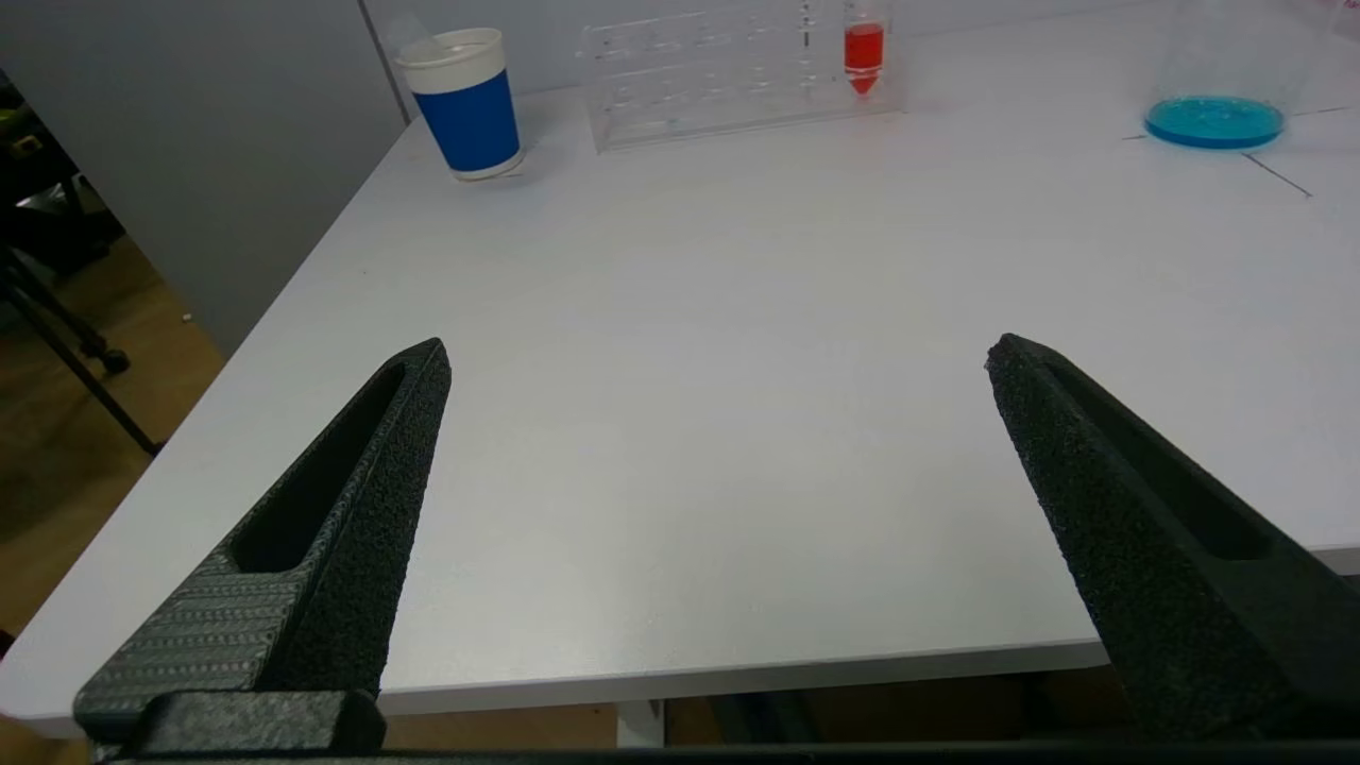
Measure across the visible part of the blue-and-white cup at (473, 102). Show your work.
Real size: about 6.6 cm
Edges: (430, 124), (508, 85)
Size in pixels = sqrt((508 - 430)^2 + (124 - 85)^2) = 87 px
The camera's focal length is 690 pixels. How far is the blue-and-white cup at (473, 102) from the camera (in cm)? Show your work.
Distance = focal length * real size / size in pixels = 690 * 6.6 / 87 = 52.3 cm
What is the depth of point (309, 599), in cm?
7.3
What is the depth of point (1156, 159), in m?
0.417
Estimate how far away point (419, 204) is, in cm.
52.7
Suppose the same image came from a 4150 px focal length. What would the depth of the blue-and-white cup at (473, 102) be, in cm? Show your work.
Distance = focal length * real size / size in pixels = 4150 * 6.6 / 87 = 314.8 cm
